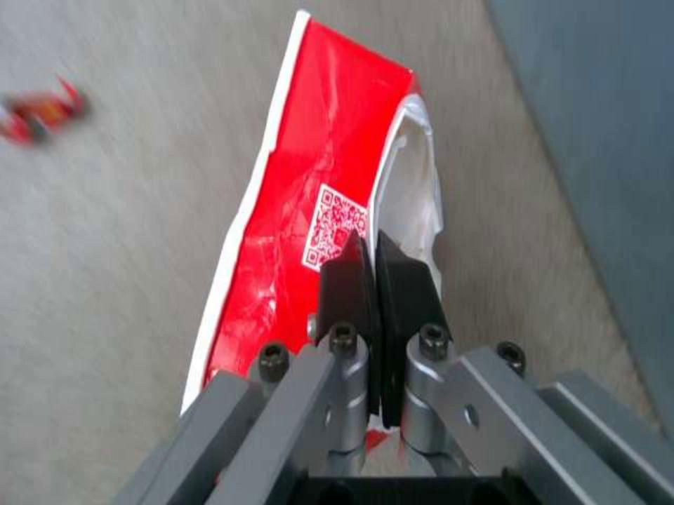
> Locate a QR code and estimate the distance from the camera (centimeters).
335,226, 15.4 cm
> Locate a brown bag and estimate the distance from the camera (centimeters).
I don't see any brown bag in this image.
